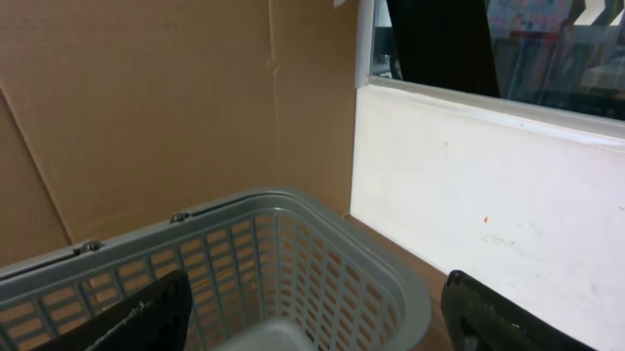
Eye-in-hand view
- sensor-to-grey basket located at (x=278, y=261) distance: 49.5 centimetres
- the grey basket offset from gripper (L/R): left 5.6 centimetres
